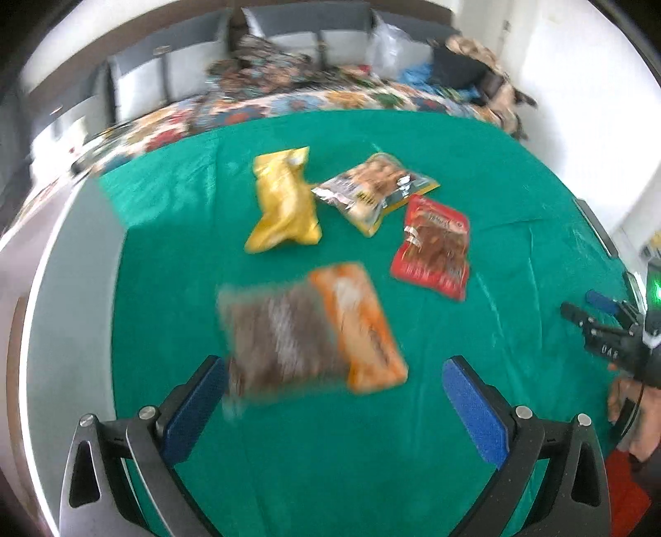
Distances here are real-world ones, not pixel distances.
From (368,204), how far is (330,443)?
20.5 centimetres

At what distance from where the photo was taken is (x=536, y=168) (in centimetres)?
39.6

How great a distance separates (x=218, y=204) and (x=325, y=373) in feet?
0.70

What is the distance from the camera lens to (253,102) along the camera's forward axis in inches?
24.15

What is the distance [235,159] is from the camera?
0.994ft

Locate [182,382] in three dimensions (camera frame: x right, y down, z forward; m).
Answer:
(-0.113, 0.073, 0.156)

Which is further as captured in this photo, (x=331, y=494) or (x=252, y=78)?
(x=252, y=78)

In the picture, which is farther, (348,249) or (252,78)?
(252,78)

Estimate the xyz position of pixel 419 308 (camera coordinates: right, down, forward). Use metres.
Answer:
(0.070, 0.020, 0.200)

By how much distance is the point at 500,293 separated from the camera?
21.3 cm

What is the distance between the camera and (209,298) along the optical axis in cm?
19.4

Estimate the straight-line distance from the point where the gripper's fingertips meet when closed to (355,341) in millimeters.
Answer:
49

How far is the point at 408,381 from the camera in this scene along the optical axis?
6.63 inches

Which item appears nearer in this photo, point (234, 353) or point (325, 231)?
point (234, 353)

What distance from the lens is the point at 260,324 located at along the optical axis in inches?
6.60

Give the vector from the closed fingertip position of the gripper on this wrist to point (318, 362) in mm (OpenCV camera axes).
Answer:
(-10, 16, 30)

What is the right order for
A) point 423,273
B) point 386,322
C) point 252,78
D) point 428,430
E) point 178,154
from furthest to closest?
point 252,78, point 178,154, point 423,273, point 386,322, point 428,430

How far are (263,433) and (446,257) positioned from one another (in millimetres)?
212

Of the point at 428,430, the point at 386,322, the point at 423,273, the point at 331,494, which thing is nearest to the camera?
the point at 331,494

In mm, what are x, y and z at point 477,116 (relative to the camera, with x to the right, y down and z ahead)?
(598, -699, 764)

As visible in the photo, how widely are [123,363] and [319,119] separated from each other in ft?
1.48

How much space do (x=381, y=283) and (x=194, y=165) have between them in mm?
308

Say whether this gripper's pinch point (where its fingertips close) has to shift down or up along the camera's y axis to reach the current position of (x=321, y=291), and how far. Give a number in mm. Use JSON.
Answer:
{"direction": "up", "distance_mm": 30}

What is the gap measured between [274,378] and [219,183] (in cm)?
24.4

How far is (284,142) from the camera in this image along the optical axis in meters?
0.33

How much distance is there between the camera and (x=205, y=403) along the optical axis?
0.08m

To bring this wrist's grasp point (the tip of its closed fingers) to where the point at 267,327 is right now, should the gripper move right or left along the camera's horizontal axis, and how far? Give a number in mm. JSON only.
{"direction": "left", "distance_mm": 45}
